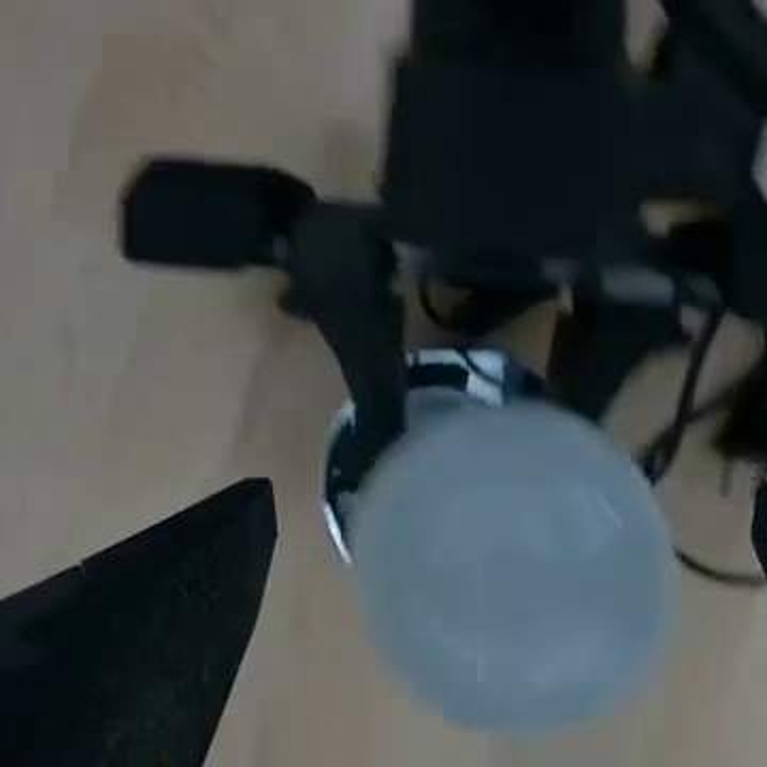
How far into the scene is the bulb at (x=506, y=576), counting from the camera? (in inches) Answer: 5
